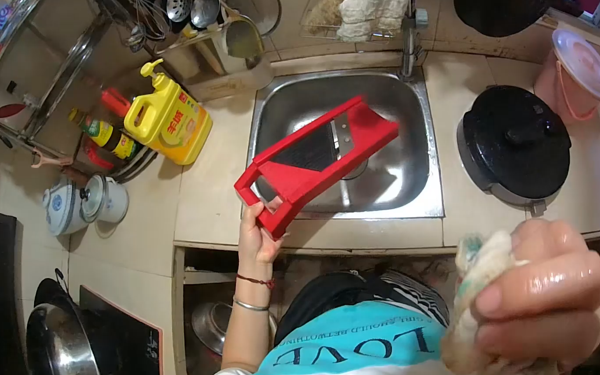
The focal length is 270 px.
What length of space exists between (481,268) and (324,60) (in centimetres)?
64.6

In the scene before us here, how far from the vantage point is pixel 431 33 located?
516 mm

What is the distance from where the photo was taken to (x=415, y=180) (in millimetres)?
611

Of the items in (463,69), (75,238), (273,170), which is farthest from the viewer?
(75,238)

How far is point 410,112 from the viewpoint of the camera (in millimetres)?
639

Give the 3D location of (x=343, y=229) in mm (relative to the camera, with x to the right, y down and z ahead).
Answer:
(83, 82, 511)

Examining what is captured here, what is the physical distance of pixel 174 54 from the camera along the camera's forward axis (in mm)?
547

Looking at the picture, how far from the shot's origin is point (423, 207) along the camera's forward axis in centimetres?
47.5

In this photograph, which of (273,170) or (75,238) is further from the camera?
(75,238)

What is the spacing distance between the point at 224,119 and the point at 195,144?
0.100m

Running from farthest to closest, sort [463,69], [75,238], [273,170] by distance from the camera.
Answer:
[75,238] → [463,69] → [273,170]

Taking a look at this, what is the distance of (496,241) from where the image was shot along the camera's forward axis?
7.5 centimetres

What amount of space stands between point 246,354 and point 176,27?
2.034 ft

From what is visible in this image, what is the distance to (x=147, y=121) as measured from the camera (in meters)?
0.471

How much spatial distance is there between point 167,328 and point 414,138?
2.563 ft

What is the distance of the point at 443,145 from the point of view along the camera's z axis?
19.40 inches

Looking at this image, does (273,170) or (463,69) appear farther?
(463,69)

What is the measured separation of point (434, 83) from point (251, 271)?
555mm

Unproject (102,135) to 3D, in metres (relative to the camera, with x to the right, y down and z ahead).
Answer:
(-0.510, -0.137, 0.546)

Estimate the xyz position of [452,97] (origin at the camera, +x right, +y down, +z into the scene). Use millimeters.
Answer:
(341, -207, 511)

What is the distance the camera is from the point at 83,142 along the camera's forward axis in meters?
0.595

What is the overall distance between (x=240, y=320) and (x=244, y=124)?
44.3 centimetres
